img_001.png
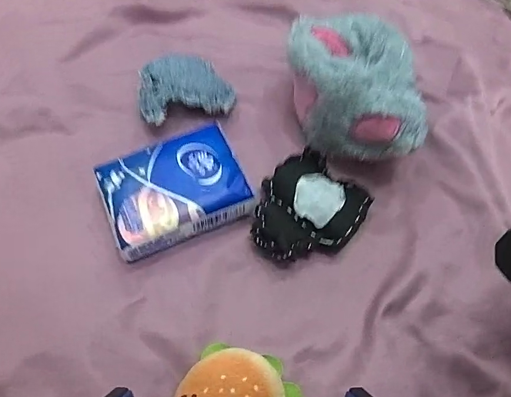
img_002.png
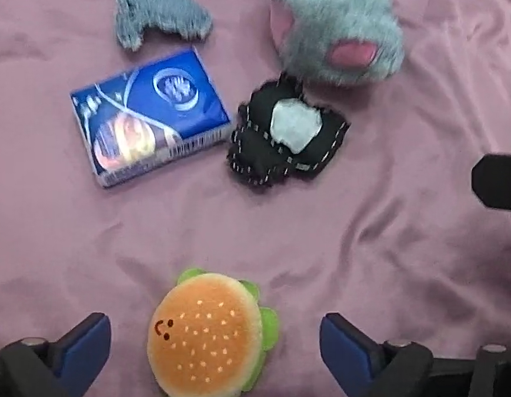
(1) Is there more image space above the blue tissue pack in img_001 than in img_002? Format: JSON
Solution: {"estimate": "yes"}
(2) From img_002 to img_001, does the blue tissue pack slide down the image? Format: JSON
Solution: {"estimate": "yes"}
